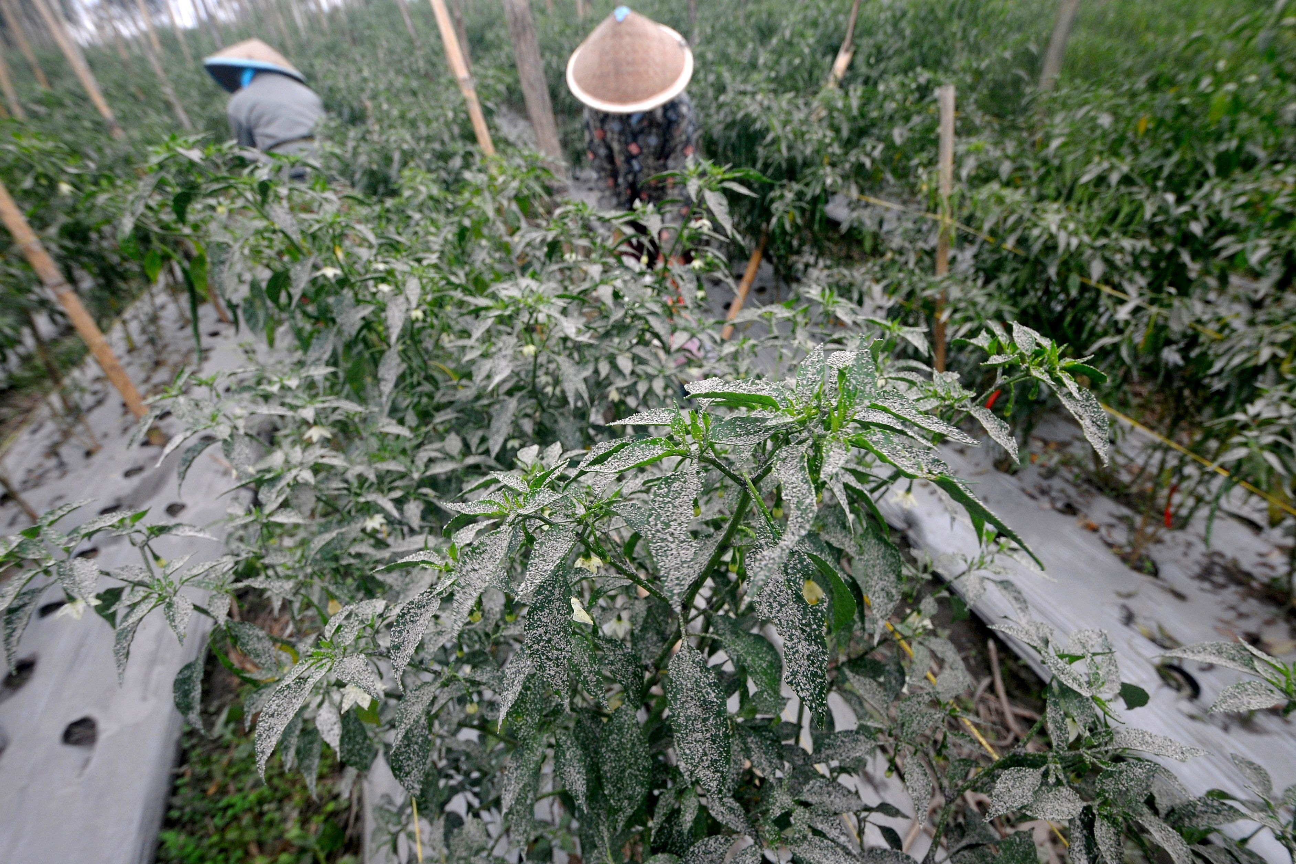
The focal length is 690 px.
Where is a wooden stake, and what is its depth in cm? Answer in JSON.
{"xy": [945, 209], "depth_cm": 200.0}
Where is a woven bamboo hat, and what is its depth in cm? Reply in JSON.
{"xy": [248, 60], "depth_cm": 301.0}
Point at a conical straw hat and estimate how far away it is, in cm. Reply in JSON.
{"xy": [630, 65], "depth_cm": 230.6}
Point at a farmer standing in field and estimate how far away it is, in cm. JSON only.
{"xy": [634, 105], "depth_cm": 230.5}
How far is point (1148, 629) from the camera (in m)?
1.717
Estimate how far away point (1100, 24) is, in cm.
227.7
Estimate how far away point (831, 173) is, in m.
2.318
